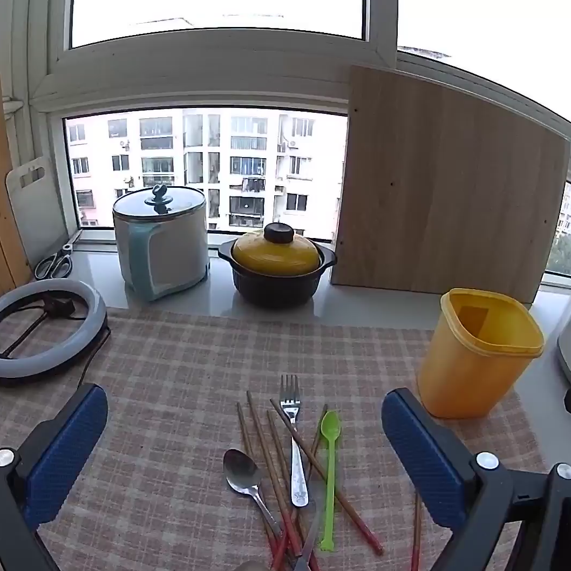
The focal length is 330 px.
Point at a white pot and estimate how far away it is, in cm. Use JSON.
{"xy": [160, 224], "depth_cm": 49.7}
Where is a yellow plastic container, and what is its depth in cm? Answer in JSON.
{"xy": [456, 378], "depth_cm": 32.0}
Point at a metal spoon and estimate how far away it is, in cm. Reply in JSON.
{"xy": [240, 470], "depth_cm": 30.7}
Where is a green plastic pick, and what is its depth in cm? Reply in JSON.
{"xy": [331, 426], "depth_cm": 35.9}
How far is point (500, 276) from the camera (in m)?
0.57
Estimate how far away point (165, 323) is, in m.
0.52
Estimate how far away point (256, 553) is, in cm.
24.2
